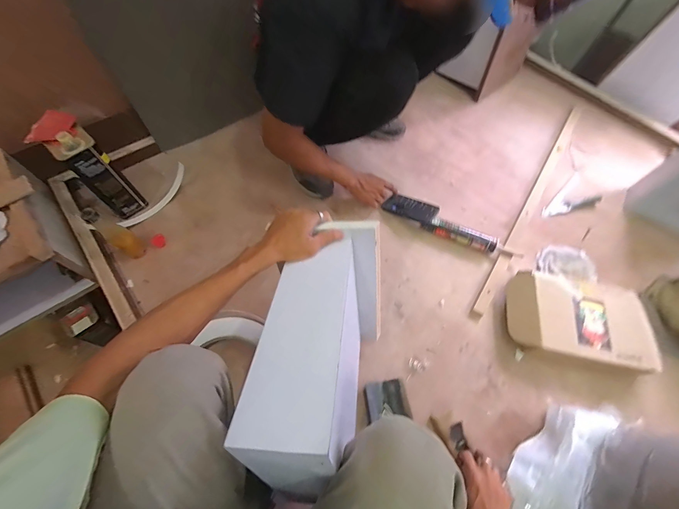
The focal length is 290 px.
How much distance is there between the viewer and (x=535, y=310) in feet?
2.470

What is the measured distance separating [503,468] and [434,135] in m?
1.039

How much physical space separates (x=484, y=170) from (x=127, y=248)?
1197mm

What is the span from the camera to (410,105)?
1.158 m

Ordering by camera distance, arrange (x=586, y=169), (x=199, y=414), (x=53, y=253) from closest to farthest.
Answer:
(x=199, y=414) → (x=53, y=253) → (x=586, y=169)

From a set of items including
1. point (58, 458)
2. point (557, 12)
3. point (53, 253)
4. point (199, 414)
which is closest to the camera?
point (58, 458)

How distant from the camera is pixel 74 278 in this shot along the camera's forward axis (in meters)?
0.849

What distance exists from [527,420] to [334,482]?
23.89 inches

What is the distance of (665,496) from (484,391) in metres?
0.308

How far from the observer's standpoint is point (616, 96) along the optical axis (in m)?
1.209

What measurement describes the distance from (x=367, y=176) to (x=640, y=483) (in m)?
0.856

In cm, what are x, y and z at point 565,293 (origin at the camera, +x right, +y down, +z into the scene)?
(59.2, 10.3, 77.0)

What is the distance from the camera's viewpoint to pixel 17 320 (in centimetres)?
81.0

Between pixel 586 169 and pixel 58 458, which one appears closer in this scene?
pixel 58 458

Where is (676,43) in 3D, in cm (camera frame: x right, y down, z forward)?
(116.3, -72.5, 101.4)

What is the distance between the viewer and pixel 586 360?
711 mm

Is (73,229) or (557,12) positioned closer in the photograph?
(557,12)

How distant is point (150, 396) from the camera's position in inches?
11.57

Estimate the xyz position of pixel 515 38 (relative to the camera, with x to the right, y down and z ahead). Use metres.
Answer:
(0.635, -0.777, 1.057)

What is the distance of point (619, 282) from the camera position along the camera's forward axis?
0.876m

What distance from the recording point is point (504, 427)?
0.685 m

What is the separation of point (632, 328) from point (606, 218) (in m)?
0.415

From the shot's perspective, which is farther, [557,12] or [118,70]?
[118,70]
